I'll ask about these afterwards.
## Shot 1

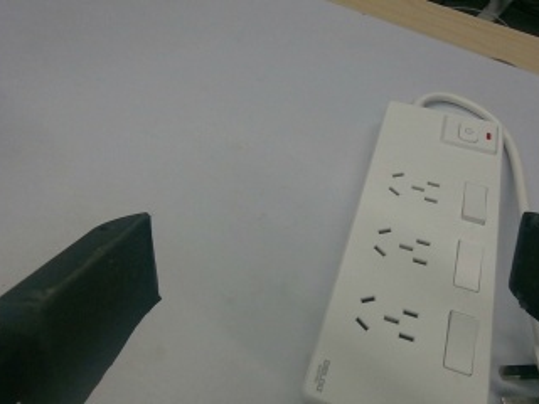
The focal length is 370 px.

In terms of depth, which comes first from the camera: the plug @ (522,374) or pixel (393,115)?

the plug @ (522,374)

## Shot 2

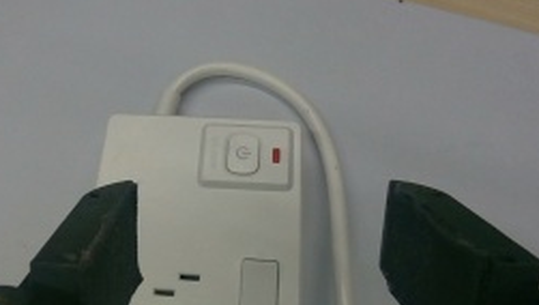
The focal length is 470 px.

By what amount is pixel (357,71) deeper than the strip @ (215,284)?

about 3.0 inches

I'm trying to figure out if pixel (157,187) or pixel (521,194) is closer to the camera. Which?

pixel (157,187)

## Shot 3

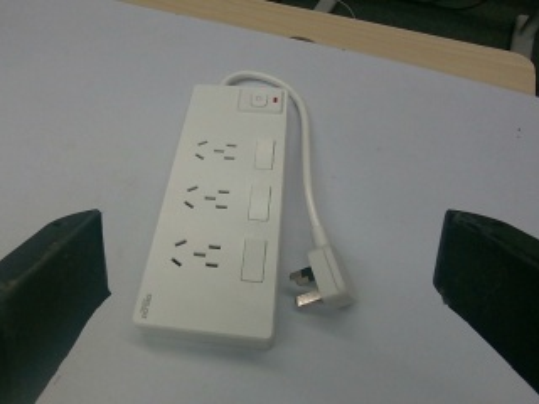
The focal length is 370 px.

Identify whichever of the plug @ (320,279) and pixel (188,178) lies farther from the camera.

pixel (188,178)

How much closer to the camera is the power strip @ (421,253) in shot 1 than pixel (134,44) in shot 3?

7.3 inches

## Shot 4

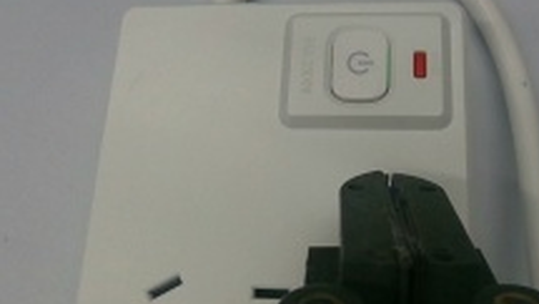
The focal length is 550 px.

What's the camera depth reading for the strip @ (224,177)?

about 4.9 inches

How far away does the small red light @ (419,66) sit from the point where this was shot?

about 4.8 inches

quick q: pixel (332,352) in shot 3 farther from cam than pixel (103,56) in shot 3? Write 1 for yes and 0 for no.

0

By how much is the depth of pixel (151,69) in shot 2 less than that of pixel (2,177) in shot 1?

2.1 inches

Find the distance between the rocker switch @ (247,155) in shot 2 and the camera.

about 7.7 inches

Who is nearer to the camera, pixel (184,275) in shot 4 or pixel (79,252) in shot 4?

pixel (184,275) in shot 4

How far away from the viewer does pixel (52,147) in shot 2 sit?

about 8.7 inches

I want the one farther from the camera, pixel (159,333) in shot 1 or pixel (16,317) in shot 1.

pixel (159,333) in shot 1

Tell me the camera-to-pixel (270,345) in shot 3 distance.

about 8.9 inches

